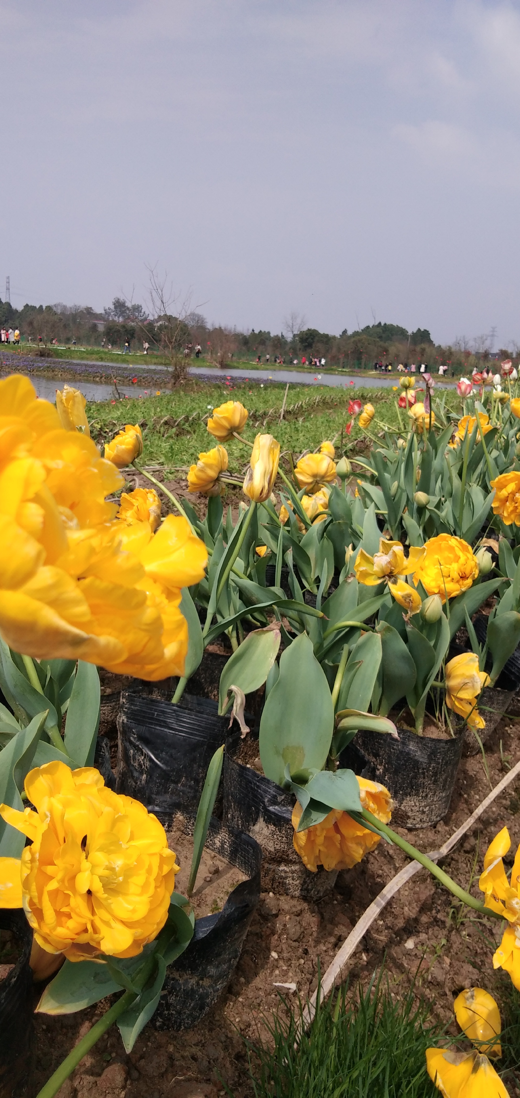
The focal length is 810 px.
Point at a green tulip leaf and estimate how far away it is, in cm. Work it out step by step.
Position in the image: (297, 715)
Endpoints: (283, 784), (307, 636)
Size in pixels = sqrt((307 - 283)^2 + (784 - 636)^2) = 150 px
Physical size: about 13.4 cm
Depth = focal length * physical size / size in pixels = 810 * 13.4 / 150 = 72.4 cm
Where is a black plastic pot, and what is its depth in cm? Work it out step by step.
Position in the image: (213, 938)
Endpoints: (180, 1028), (249, 837)
Size in pixels = sqrt((249 - 180)^2 + (1028 - 837)^2) = 203 px
Physical size: about 15.3 cm
Depth = focal length * physical size / size in pixels = 810 * 15.3 / 203 = 61.0 cm
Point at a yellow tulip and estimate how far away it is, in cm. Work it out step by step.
Position in the image: (342, 832)
Endpoints: (302, 861), (389, 797)
Size in pixels = sqrt((389 - 302)^2 + (861 - 797)^2) = 108 px
Physical size: about 9.0 cm
Depth = focal length * physical size / size in pixels = 810 * 9.0 / 108 = 67.5 cm
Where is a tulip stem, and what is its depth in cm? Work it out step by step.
Position in the image: (428, 864)
Endpoints: (362, 811), (500, 917)
Size in pixels = sqrt((500 - 362)^2 + (917 - 811)^2) = 174 px
Physical size: about 11.5 cm
Depth = focal length * physical size / size in pixels = 810 * 11.5 / 174 = 53.5 cm
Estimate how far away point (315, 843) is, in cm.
68.2
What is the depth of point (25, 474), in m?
0.268
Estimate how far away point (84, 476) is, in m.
0.288
